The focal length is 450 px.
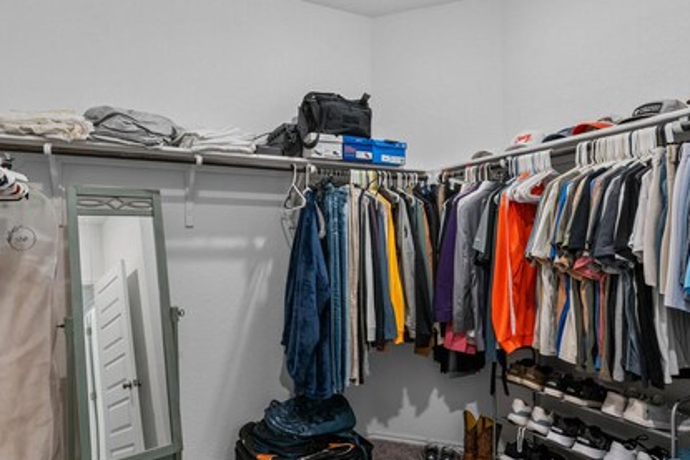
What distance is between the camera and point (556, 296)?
202 cm

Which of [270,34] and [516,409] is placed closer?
[516,409]

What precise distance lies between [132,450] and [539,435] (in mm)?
1860

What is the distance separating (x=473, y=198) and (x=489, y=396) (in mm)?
1265

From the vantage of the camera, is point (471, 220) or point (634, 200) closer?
point (634, 200)

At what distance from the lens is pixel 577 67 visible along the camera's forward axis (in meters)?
2.48

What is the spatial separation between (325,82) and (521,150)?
4.27 feet

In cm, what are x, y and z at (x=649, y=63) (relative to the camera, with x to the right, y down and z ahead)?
(134, -73, 218)

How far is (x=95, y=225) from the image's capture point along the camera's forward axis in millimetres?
1878

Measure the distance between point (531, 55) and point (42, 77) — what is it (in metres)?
2.61

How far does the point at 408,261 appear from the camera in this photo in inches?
94.9

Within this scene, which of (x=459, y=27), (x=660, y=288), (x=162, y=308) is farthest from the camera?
(x=459, y=27)

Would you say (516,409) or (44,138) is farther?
(516,409)

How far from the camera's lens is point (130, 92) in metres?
2.29

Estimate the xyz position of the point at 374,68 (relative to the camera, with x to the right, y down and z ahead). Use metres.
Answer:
(0.18, -1.07, 3.09)

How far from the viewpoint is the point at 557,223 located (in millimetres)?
1908

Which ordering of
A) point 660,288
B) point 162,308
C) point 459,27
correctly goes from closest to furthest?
point 660,288
point 162,308
point 459,27

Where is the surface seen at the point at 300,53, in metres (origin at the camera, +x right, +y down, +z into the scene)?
(-0.29, -1.09, 2.82)

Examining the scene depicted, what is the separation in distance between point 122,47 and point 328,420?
223 cm

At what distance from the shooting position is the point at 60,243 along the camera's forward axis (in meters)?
1.90

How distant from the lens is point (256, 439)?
7.20 ft

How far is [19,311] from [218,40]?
1.76 metres

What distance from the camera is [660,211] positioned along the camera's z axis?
163 centimetres
